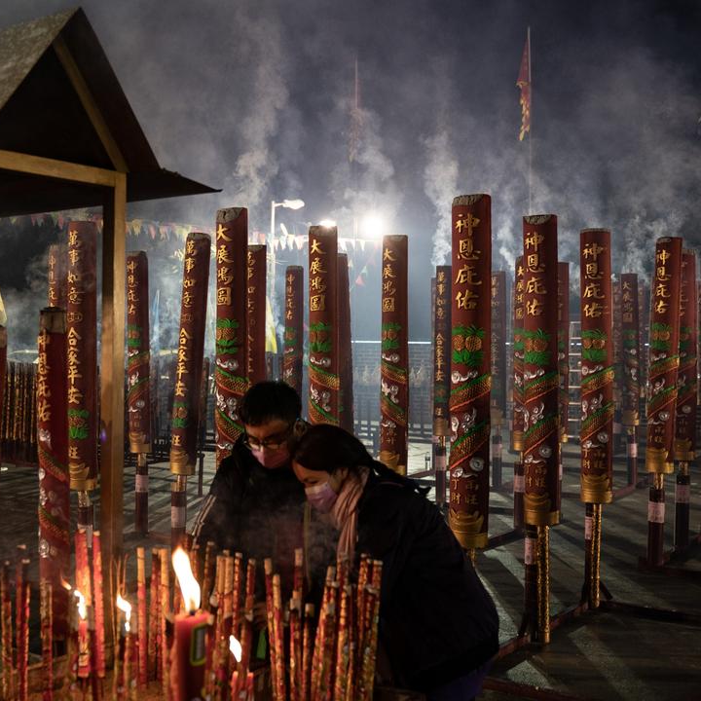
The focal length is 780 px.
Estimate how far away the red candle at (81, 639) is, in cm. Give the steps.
Endpoints: (80, 591), (85, 677)
Real span ~ 20.7 cm
Apparent span = sqrt((85 - 80)**2 + (677 - 591)**2) = 86 px
Depth = focal length * real span / apparent span = 780 * 20.7 / 86 = 187.7 cm
